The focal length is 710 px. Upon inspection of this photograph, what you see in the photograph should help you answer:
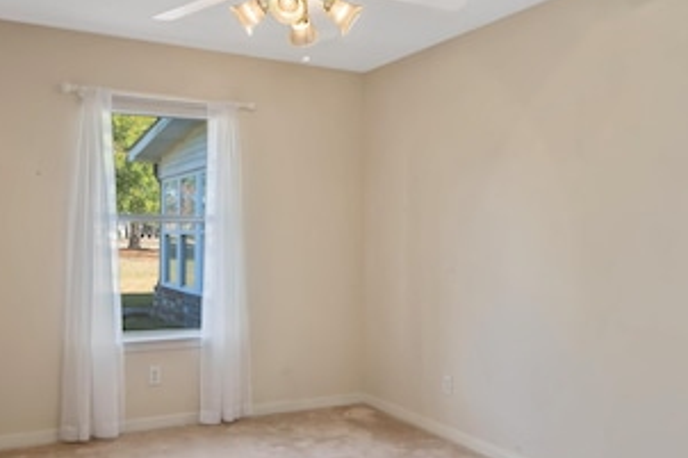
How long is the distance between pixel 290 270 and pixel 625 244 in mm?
2356

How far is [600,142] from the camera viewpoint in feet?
11.2

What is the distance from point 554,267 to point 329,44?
76.9 inches

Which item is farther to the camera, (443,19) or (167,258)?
(167,258)

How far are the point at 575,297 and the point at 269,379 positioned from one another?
7.33 ft

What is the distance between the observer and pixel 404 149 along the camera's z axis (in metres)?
4.83

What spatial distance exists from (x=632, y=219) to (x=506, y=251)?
0.82 metres

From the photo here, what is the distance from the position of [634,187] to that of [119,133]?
10.1ft

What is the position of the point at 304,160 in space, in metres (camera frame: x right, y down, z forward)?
(-0.29, -0.48, 5.02)

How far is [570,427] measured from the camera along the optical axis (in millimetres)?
3549

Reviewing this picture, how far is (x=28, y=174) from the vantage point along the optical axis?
409 cm

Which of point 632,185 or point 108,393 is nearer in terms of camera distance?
point 632,185

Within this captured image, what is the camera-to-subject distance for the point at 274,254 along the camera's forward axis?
16.1 feet

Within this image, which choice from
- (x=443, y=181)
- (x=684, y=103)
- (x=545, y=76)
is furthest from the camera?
(x=443, y=181)

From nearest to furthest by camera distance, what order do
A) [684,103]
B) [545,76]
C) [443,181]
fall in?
[684,103], [545,76], [443,181]

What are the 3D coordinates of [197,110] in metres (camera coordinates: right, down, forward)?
(-0.96, -0.77, 4.62)

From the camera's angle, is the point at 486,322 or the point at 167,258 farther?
the point at 167,258

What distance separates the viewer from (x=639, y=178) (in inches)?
127

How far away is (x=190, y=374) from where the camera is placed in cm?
462

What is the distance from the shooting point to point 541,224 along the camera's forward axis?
375 centimetres

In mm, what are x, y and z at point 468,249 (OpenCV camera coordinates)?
(728, 125, 4251)

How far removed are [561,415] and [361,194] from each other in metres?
2.24

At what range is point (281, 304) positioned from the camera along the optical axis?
4.94m
